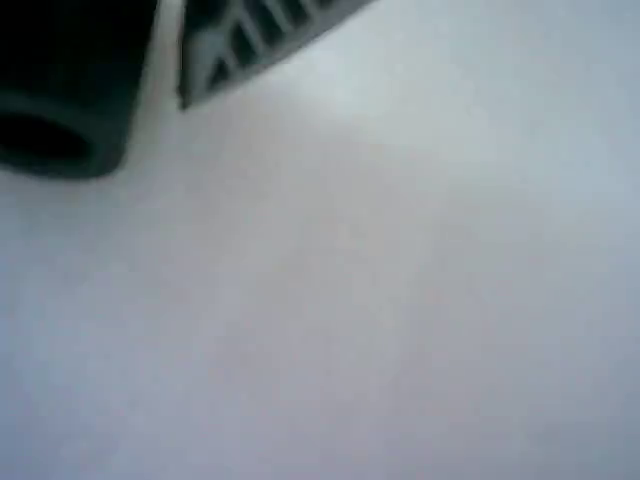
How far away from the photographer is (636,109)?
0.412 ft
